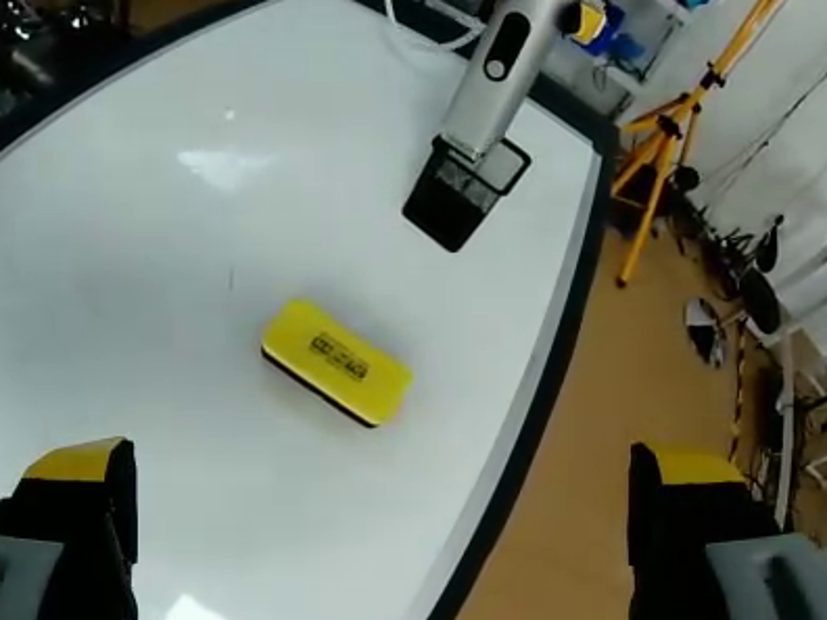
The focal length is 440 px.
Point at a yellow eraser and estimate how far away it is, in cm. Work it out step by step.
Position in the image: (360, 378)
Edges: (271, 320), (400, 406)
Size in pixels = √((400 − 271)² + (406 − 320)²) = 155 px
Physical size ≈ 11.2 cm
Distance from the camera = focal length × physical size ÷ size in pixels = 440 × 11.2 ÷ 155 = 31.8 cm
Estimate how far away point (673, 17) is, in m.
1.563
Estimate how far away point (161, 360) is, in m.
0.297
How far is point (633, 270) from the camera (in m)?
1.745
